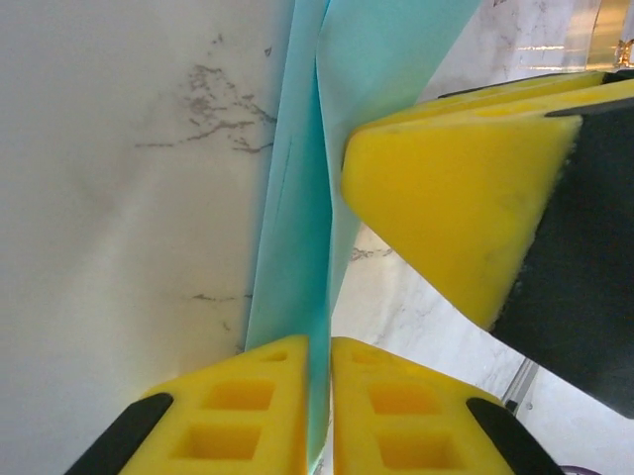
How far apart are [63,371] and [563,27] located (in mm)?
316

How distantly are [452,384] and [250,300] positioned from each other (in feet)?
0.14

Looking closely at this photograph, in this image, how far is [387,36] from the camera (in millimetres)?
94

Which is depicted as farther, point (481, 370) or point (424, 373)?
point (481, 370)

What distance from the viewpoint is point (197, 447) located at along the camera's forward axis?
0.193 feet

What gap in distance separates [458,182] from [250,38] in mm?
43

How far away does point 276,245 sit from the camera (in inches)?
3.31

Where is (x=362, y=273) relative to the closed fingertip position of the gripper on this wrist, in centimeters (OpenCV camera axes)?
(1.3, -1.8, 2.1)

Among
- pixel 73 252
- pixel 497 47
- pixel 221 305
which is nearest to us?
pixel 73 252

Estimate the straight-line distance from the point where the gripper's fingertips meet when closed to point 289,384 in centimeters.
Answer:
2.9

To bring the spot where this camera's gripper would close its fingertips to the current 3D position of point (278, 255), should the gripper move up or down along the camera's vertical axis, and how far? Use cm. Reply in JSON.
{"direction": "up", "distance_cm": 2.5}

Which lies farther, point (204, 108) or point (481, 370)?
point (481, 370)

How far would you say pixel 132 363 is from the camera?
0.06 m

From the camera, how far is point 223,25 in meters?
0.06

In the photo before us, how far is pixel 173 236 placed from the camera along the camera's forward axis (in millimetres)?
65

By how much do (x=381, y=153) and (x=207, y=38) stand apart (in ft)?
0.12

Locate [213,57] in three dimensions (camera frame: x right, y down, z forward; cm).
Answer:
(-1.7, -2.9, 6.3)

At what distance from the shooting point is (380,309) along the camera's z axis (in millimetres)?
131

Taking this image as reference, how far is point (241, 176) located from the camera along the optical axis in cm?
7.3

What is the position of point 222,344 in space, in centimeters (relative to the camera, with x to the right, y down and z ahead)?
(-1.9, 2.2, 7.8)

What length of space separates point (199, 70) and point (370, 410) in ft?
0.20

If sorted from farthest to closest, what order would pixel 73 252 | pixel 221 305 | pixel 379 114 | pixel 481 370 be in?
1. pixel 481 370
2. pixel 379 114
3. pixel 221 305
4. pixel 73 252

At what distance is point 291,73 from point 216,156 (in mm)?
24

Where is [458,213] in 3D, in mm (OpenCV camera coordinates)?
(23, -4, 63)

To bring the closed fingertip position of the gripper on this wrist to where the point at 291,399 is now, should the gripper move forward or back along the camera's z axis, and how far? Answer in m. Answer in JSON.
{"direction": "back", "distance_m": 0.032}

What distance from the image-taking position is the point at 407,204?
0.229ft
